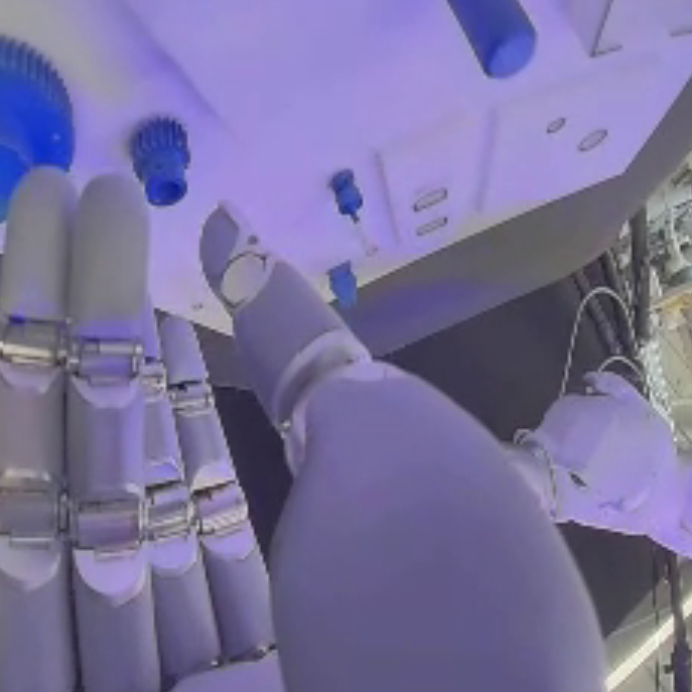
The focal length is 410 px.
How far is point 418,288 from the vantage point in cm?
45.1

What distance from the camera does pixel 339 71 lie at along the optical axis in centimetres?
13.8

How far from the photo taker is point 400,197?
9.61 inches

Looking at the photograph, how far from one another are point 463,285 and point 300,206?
32.5 centimetres

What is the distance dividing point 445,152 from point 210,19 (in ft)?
0.50

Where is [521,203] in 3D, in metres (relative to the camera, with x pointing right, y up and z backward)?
(0.146, 0.096, -0.322)

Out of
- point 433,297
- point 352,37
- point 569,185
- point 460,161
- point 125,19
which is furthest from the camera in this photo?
point 433,297

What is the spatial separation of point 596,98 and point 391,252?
0.18m

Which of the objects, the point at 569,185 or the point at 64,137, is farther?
the point at 569,185

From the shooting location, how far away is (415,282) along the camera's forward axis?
428 mm

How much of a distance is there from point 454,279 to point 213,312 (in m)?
0.29

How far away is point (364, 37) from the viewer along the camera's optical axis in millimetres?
127

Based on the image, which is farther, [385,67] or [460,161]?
[460,161]

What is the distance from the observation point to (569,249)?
525 millimetres

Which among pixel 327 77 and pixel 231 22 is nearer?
pixel 231 22

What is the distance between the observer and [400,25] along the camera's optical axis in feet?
0.41

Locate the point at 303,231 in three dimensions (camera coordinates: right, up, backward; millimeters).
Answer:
(-26, 59, -256)

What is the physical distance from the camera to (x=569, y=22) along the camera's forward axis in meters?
0.14

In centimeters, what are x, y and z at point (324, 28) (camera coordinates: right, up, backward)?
(-0.5, 8.1, -11.7)

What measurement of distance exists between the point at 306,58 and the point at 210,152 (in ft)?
0.19

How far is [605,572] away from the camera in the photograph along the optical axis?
121.1 cm

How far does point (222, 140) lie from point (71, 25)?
7.7 cm

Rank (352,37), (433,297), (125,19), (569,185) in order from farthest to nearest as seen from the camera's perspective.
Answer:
(433,297) > (569,185) > (352,37) > (125,19)
